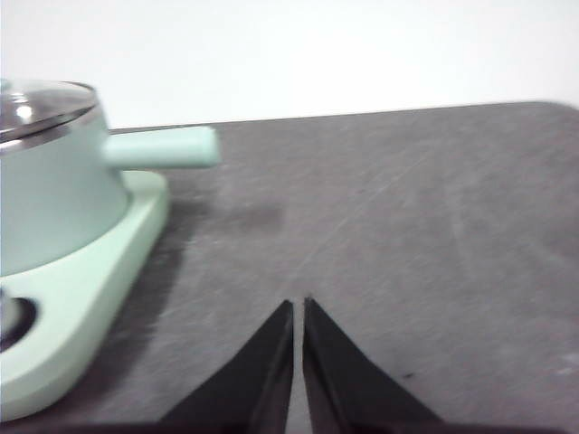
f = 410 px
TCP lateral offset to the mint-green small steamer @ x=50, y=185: 162 mm to the left.
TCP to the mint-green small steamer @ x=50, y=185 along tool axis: 153 mm.
